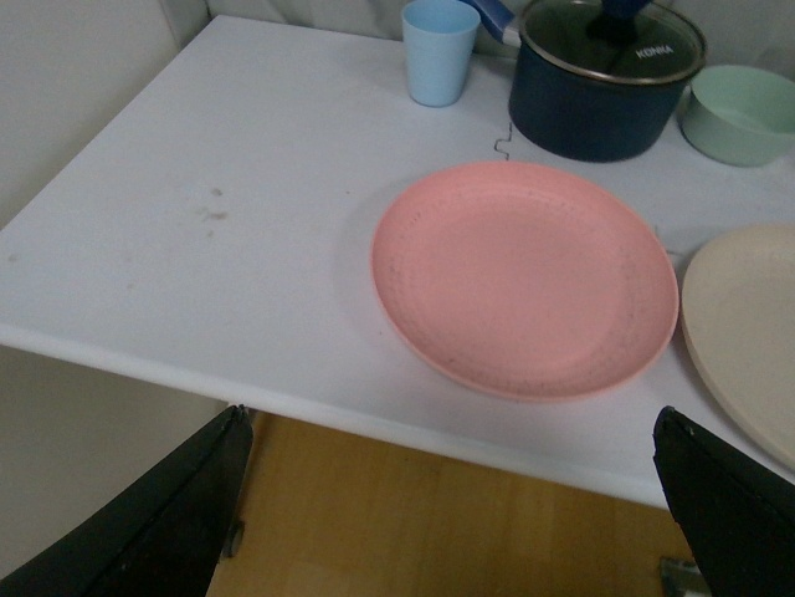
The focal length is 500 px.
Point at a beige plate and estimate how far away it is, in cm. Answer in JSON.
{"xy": [738, 289], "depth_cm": 38.2}
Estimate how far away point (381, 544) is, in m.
0.977
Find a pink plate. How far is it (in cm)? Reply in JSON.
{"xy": [519, 279], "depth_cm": 39.5}
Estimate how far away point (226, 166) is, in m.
0.468
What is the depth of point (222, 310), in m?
0.368
